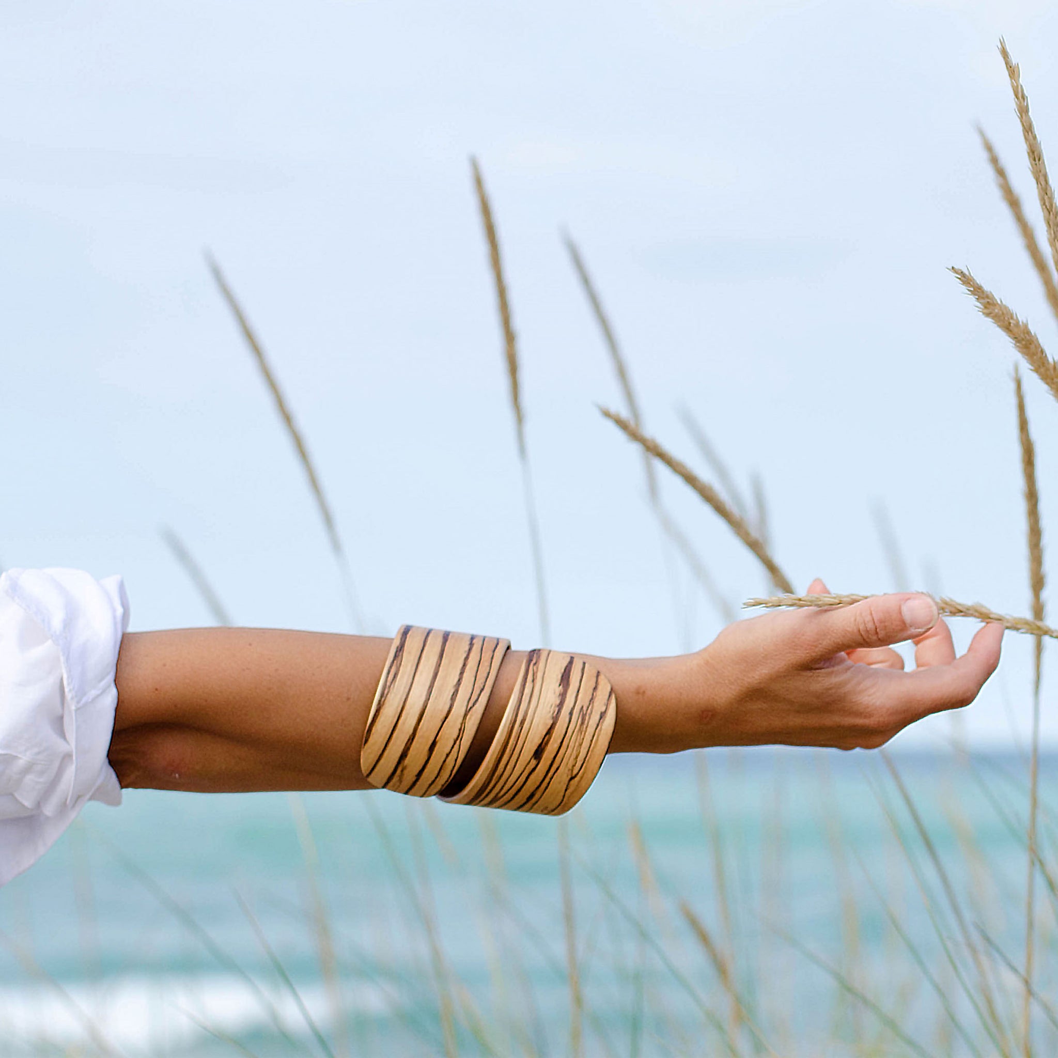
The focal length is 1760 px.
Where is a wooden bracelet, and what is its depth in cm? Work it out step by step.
Position in the image: (546, 738)
Edges: (506, 806), (590, 665)
Span in the image = sqrt((590 - 506)^2 + (806 - 665)^2) = 164 px
Actual span: about 7.5 cm
Distance = focal length * actual span / span in the image = 1760 * 7.5 / 164 = 80.5 cm
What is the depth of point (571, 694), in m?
0.797
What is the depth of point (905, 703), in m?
0.818
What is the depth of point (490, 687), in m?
0.794
